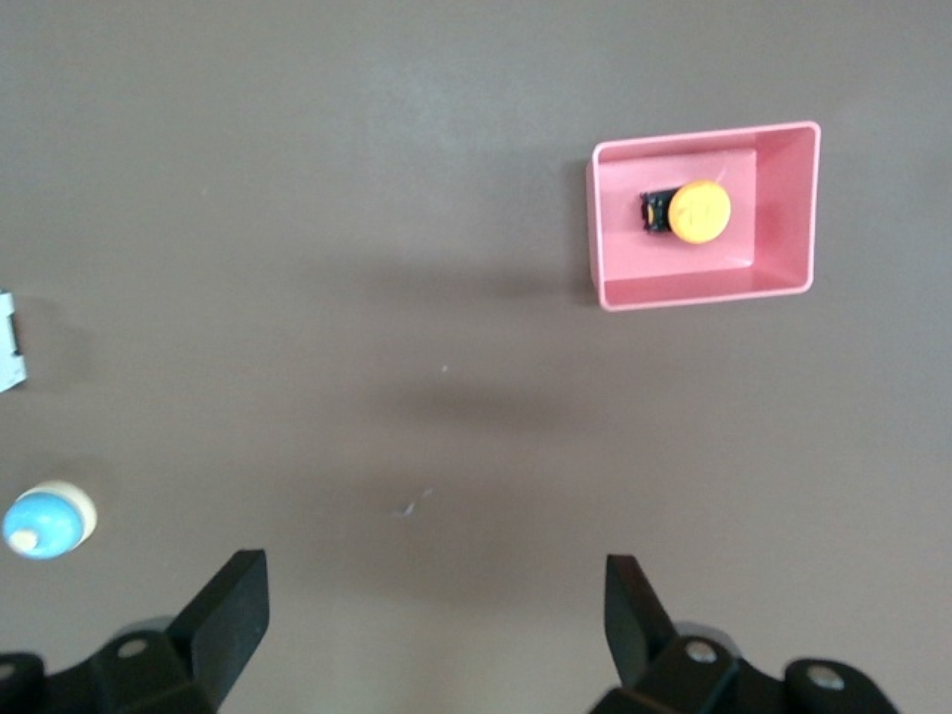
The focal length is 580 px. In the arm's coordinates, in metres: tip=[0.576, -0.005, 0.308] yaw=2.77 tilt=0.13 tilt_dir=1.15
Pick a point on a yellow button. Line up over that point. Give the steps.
Yellow button: at (699, 211)
Where the gripper would land: (464, 339)
Error right in the picture ≈ 0.152 m
Error up in the picture ≈ 0.099 m
Picture right, in the arm's axes = (cos(yaw), sin(yaw)) = (cos(2.77), sin(2.77)) = (-0.932, 0.363)
Picture up, in the arm's axes = (-sin(yaw), cos(yaw)) = (-0.363, -0.932)
Move = error right × picture right + error up × picture up = 0.152 × (-0.932, 0.363) + 0.099 × (-0.363, -0.932) = (-0.178, -0.037) m
Goal = tip + move = (0.576, -0.005) + (-0.178, -0.037) = (0.398, -0.042) m
Distance to move = √((-0.178)² + (-0.037)²) = 0.182 m
Lined up already (within 0.02 m)? 0.182 ≥ 0.02, so no
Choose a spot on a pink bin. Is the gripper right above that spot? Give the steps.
Pink bin: at (765, 164)
Where the gripper would land: (464, 339)
Error right in the picture ≈ 0.224 m
Error up in the picture ≈ 0.133 m
Picture right, in the arm's axes = (cos(yaw), sin(yaw)) = (cos(2.77), sin(2.77)) = (-0.932, 0.363)
Picture up, in the arm's axes = (-sin(yaw), cos(yaw)) = (-0.363, -0.932)
Move = error right × picture right + error up × picture up = 0.224 × (-0.932, 0.363) + 0.133 × (-0.363, -0.932) = (-0.257, -0.043) m
Goal = tip + move = (0.576, -0.005) + (-0.257, -0.043) = (0.319, -0.048) m
Distance to move = √((-0.257)² + (-0.043)²) = 0.261 m
Lined up (within 0.02 m)? 0.261 ≥ 0.02, so no
